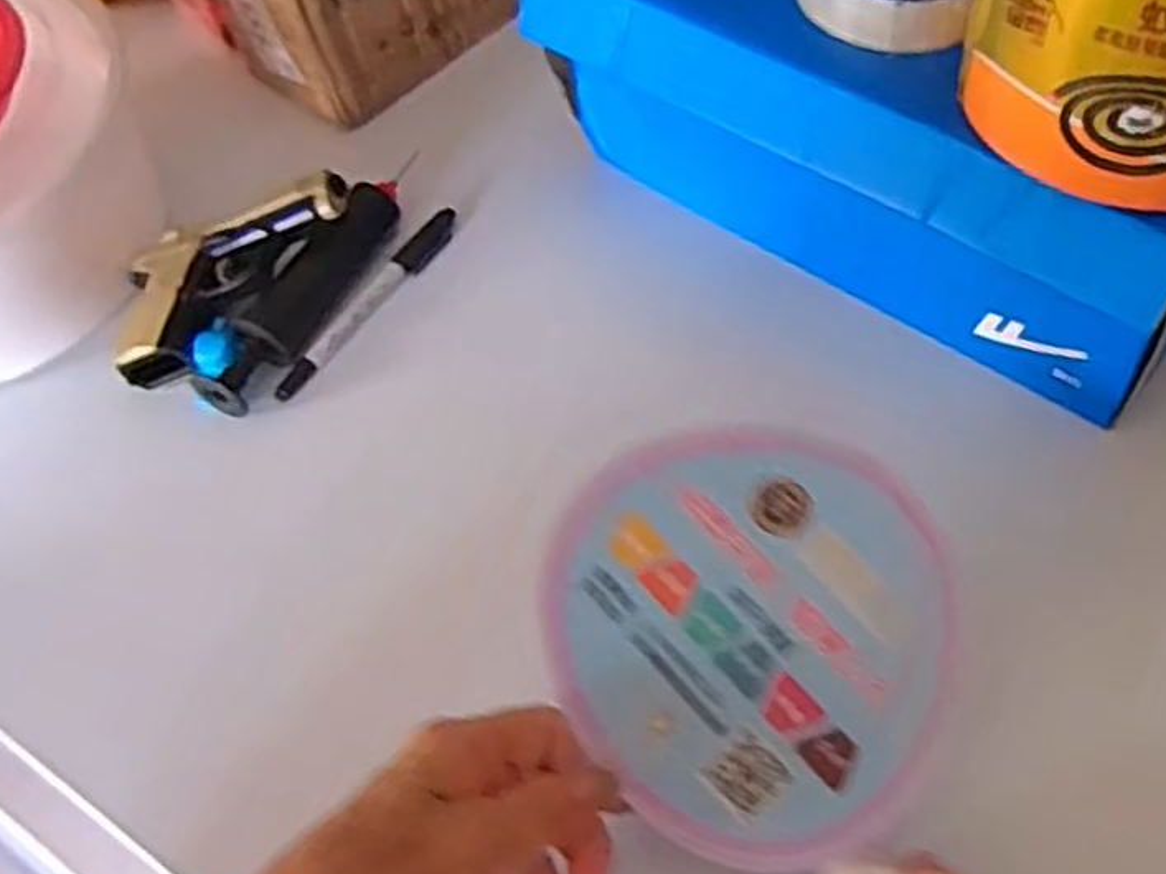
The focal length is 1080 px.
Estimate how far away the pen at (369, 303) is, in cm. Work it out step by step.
Opposite edges: (456, 212), (273, 395)
Real size across the view: about 13.0 cm
Size in the image = sqrt((456 - 273)^2 + (395 - 212)^2) = 259 px
Distance = focal length * real size / size in the image = 1080 * 13.0 / 259 = 54.2 cm
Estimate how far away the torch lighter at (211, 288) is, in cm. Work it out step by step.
Opposite edges: (327, 171), (123, 381)
Real size across the view: about 14.3 cm
Size in the image = sqrt((327 - 123)^2 + (381 - 171)^2) = 293 px
Distance = focal length * real size / size in the image = 1080 * 14.3 / 293 = 52.7 cm
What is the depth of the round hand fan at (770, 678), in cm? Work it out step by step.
Opposite edges: (750, 426), (750, 873)
Real size across the view: about 16.4 cm
Size in the image = 873 - 426 = 447 px
Distance = focal length * real size / size in the image = 1080 * 16.4 / 447 = 39.6 cm
